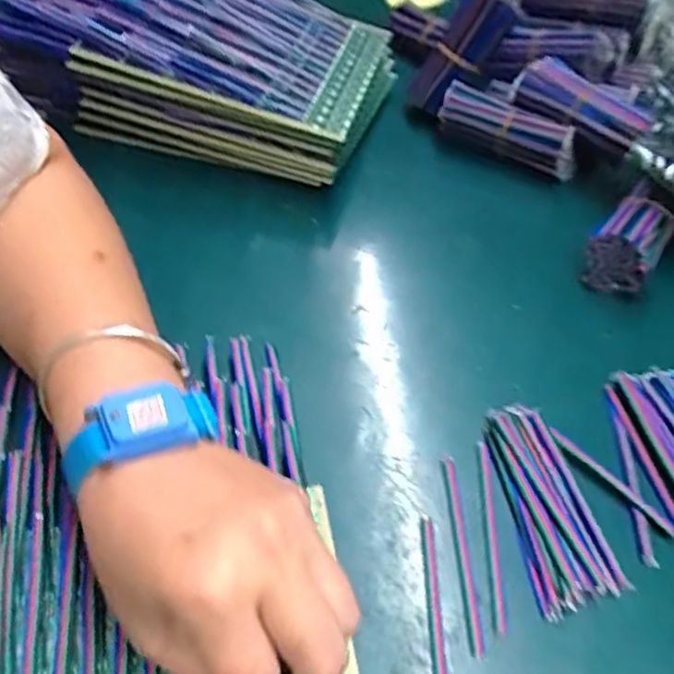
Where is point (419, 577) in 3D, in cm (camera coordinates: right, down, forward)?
(3.8, 11.1, 31.0)

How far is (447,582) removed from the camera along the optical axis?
0.309 meters

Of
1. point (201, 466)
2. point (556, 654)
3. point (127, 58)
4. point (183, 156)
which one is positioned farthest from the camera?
point (183, 156)

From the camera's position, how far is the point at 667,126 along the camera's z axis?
46.9 cm

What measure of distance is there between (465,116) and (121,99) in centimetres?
26.6

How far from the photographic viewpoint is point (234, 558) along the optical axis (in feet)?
0.713

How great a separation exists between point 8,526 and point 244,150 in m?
0.302

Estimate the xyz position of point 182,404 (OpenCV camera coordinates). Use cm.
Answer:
(-6.3, 2.7, 27.1)

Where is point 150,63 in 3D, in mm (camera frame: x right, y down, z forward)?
(-126, -185, 452)

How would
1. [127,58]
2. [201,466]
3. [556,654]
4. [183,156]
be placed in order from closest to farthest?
1. [201,466]
2. [556,654]
3. [127,58]
4. [183,156]

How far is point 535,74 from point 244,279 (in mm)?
276

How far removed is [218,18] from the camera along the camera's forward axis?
501mm

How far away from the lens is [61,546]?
12.05 inches

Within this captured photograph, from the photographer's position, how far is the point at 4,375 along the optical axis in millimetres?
361

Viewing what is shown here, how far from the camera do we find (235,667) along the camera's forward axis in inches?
8.62

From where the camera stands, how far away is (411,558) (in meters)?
0.315

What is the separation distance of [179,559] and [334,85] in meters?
0.372

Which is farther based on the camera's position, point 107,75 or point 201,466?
point 107,75

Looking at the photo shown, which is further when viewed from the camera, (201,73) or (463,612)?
(201,73)

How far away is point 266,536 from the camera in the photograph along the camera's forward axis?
22.5 cm

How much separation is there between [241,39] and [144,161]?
0.377 feet

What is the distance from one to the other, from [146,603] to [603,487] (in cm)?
23.0
